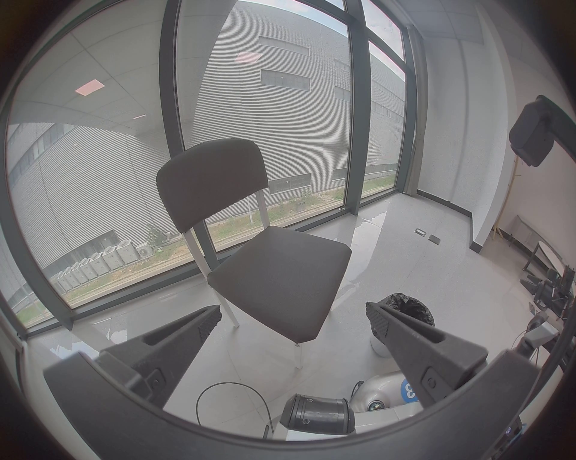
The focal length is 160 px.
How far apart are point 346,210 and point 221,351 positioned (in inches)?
64.52

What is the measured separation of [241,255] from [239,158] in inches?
12.94

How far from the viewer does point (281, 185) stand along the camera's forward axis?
116.6cm

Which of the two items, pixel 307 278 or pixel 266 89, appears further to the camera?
pixel 266 89

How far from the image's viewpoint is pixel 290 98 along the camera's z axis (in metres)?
0.882

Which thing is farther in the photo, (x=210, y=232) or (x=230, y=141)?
(x=210, y=232)

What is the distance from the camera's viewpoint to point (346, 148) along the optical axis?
4.506 ft

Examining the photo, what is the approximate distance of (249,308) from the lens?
36.2 centimetres

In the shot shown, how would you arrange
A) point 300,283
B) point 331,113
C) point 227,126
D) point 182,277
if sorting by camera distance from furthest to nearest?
point 331,113, point 182,277, point 227,126, point 300,283

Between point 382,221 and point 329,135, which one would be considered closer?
point 329,135

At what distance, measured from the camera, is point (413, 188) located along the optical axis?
84.10 inches

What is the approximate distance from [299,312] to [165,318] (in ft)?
2.824

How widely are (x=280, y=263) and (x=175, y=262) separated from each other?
34.71 inches

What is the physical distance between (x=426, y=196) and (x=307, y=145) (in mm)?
2525

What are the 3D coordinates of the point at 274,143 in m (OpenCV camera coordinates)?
(-0.090, -0.601, 0.984)

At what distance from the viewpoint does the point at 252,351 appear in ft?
1.946

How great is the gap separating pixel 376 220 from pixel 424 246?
57.5 cm

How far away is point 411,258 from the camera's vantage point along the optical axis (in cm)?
104.2

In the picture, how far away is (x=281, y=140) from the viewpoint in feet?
3.285

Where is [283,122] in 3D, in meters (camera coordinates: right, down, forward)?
(-0.027, -0.755, 0.944)

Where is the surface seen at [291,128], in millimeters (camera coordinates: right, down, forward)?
(29, -741, 993)

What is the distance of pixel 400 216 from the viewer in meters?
1.605

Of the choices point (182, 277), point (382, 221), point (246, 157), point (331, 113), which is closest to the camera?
point (246, 157)
